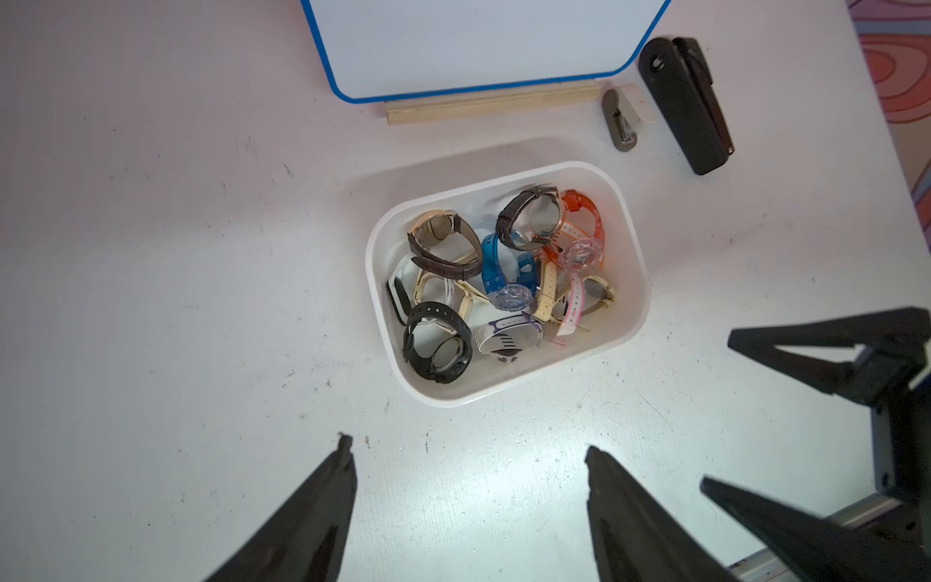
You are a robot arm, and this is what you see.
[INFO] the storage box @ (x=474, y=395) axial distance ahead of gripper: 13.7 cm
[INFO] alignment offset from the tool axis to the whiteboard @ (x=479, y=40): right by 1.0 cm, up by 13.6 cm
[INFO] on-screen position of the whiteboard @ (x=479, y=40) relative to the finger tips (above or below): above
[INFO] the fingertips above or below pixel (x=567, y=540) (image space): above
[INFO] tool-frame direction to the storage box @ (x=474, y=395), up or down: down
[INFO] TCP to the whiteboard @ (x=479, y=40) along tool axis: 26.4 cm
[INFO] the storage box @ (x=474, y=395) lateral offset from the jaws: right by 0.6 cm
